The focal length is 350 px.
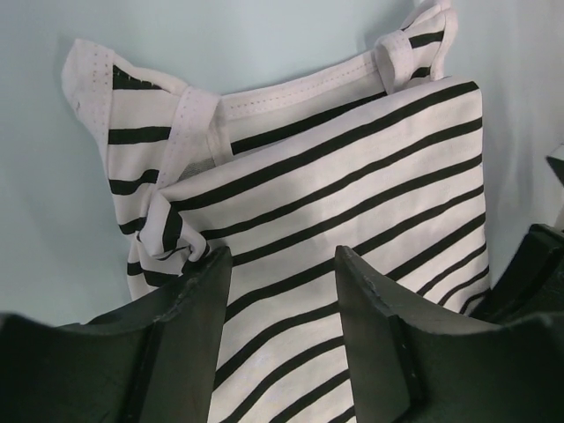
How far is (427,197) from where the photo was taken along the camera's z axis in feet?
0.59

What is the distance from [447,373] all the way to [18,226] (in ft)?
0.44

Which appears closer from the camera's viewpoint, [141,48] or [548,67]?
[141,48]

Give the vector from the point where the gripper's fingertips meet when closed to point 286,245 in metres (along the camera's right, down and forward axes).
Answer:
(0.004, -0.004, 0.001)

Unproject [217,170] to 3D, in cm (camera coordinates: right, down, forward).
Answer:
(-2.5, -1.7, 13.1)

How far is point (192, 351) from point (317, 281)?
3.34 inches

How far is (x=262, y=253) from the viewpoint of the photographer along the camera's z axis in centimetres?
14.7

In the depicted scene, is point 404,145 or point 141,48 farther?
point 404,145

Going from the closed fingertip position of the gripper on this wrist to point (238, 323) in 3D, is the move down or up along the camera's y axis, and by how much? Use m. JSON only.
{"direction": "down", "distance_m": 0.030}

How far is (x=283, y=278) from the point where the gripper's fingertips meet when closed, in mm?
12

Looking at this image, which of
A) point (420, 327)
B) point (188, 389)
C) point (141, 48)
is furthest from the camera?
point (141, 48)

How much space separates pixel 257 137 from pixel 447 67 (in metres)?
0.13

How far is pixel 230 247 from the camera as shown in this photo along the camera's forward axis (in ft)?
0.46

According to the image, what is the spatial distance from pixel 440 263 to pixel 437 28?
125mm

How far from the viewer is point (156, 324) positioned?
0.218ft

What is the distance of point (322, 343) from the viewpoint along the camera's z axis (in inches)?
6.75

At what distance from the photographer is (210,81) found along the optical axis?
0.438 ft

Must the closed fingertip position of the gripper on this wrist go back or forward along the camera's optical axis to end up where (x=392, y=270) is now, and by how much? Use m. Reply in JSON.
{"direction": "forward", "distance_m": 0.030}

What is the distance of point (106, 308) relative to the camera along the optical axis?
133 mm

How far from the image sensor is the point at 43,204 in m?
0.12

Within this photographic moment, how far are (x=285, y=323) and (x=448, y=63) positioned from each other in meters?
0.17

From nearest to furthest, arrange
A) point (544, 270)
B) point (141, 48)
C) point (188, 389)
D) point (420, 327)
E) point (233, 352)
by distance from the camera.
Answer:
point (420, 327), point (188, 389), point (141, 48), point (233, 352), point (544, 270)

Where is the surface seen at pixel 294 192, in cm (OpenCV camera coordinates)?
(0.5, -0.9, 14.4)

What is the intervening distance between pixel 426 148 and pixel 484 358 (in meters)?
0.15

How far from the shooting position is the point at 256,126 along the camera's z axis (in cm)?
14.8

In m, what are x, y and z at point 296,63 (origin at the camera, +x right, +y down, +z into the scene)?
(0.006, -0.066, 0.149)
